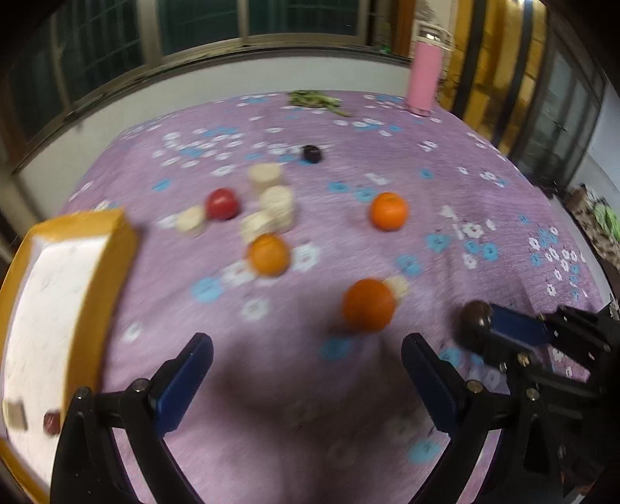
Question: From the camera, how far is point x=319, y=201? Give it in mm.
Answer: 224 mm from the camera.

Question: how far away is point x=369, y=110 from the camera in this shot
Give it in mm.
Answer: 401 mm.

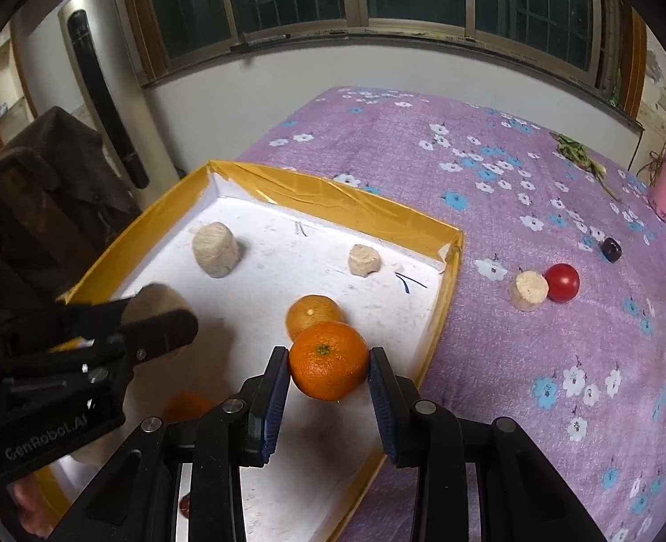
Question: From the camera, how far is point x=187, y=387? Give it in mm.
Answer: 142 mm from the camera.

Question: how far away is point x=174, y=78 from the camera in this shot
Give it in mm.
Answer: 1122 mm.

